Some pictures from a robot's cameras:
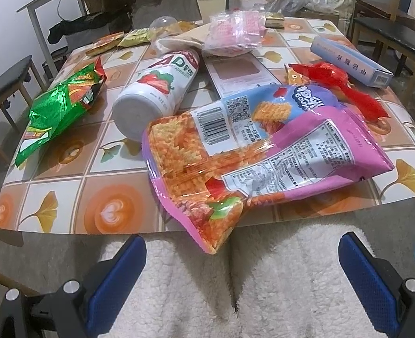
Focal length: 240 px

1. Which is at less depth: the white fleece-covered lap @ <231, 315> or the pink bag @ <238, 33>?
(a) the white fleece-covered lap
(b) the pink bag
a
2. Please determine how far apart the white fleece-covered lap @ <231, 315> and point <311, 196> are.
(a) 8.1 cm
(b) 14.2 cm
b
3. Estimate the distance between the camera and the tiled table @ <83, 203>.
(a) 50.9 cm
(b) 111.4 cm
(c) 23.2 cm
c
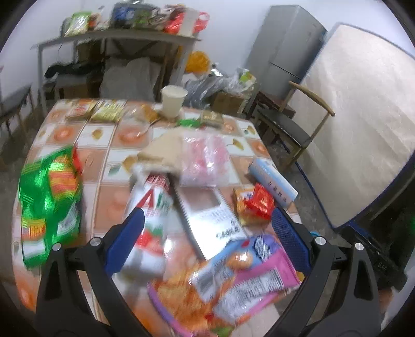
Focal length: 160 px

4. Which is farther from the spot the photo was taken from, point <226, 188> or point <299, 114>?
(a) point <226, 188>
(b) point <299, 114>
b
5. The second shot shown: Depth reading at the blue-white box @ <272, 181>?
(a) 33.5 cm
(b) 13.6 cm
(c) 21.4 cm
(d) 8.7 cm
a
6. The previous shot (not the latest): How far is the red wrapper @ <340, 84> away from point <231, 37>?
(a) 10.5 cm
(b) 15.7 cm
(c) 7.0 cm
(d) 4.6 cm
b
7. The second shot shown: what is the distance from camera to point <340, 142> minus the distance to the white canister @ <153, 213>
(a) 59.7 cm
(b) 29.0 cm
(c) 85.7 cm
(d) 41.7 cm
c
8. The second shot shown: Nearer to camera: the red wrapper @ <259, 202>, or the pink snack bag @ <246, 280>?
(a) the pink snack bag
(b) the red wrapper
a
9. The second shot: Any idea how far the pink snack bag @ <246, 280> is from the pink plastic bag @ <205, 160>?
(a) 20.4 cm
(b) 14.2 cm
a
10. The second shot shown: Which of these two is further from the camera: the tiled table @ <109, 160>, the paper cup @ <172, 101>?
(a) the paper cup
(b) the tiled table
a
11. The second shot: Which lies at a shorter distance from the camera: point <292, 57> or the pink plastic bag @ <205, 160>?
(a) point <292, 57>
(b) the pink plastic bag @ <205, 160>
b
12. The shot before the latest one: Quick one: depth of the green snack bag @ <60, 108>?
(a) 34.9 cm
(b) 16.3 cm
a
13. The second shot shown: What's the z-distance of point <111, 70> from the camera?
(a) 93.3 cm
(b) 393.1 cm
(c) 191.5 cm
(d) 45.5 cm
a
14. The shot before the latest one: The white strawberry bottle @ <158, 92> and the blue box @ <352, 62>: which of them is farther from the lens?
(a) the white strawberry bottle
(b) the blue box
b
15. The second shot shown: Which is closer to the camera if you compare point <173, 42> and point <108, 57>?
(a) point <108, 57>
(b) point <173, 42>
b
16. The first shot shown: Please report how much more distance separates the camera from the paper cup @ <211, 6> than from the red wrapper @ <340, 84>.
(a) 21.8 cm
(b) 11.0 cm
a
